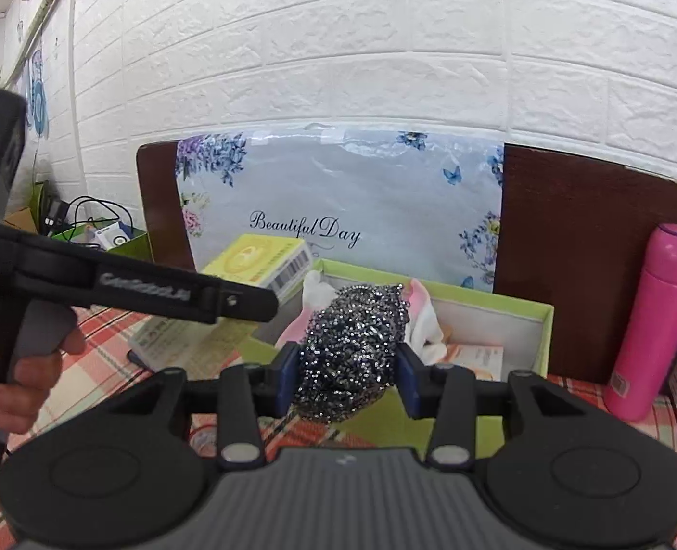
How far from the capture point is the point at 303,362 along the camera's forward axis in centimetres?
13.2

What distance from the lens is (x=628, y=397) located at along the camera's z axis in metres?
0.255

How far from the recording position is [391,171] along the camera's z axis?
1.186 feet

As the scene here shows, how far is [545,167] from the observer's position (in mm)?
283

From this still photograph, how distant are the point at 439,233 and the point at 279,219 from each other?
0.212 metres

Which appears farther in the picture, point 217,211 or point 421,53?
point 217,211

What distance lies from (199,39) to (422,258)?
46.3cm

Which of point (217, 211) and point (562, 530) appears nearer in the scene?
point (562, 530)

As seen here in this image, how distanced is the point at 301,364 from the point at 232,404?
0.057 meters

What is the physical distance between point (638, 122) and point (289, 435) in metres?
0.457

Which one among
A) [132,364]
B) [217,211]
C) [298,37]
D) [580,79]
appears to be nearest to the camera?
[580,79]

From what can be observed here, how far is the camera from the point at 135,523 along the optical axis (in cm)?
3.6

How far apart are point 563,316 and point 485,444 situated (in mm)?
192

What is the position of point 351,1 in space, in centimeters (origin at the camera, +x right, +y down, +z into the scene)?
(1.3, -30.5, 31.6)

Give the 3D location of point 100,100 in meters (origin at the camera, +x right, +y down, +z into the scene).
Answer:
(-0.567, -0.405, 0.634)

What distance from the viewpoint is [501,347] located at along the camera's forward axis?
35.7 centimetres

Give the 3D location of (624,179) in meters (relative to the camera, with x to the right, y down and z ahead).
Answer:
(0.265, -0.086, 0.244)

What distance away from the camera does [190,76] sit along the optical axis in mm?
470

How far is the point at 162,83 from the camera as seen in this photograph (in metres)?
0.507

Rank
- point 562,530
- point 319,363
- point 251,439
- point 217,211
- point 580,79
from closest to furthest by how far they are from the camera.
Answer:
1. point 562,530
2. point 251,439
3. point 319,363
4. point 580,79
5. point 217,211

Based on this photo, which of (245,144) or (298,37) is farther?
(245,144)

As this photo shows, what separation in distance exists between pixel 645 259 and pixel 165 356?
381 millimetres

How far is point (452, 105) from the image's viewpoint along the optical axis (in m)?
0.321
